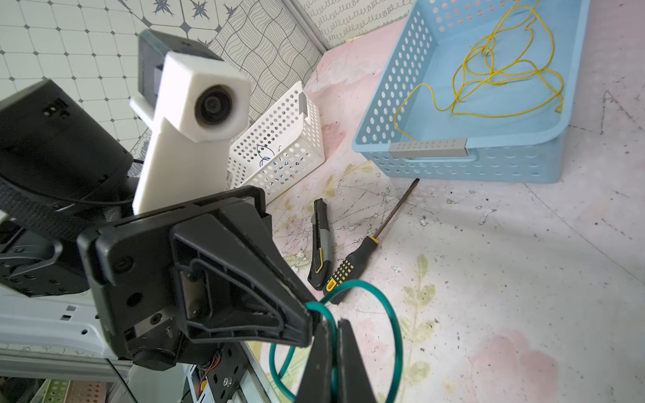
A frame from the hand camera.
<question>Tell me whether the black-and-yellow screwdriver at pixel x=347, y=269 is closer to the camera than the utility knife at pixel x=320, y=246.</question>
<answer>yes</answer>
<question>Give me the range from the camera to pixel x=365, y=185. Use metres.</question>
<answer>0.390m</answer>
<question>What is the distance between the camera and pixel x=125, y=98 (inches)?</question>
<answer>21.6in</answer>
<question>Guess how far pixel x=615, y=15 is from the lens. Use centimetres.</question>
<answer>25.2cm</answer>
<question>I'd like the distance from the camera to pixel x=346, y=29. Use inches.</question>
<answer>28.0in</answer>
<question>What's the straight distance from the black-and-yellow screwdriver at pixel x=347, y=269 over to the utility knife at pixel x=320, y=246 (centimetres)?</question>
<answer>7.4cm</answer>
